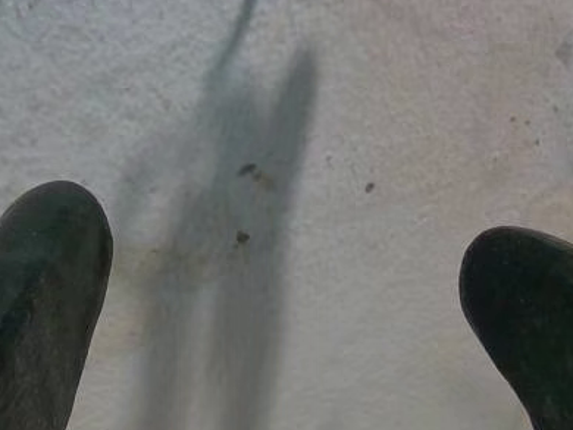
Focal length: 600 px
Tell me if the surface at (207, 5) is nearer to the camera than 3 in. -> No.
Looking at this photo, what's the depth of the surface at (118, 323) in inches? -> Around 7.8 in.
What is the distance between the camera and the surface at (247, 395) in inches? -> Around 9.5 in.
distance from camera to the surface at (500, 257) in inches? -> Around 3.9 in.
